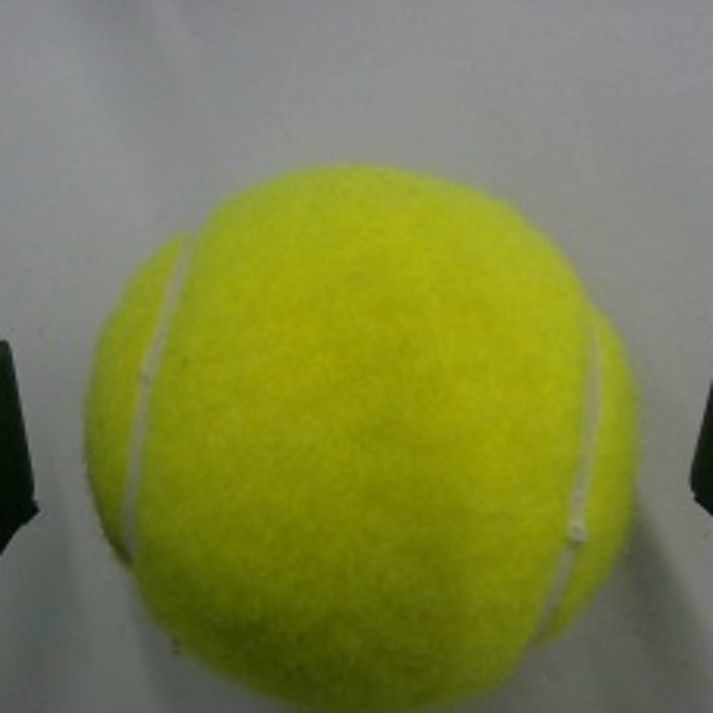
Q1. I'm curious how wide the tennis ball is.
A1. 5.7 cm

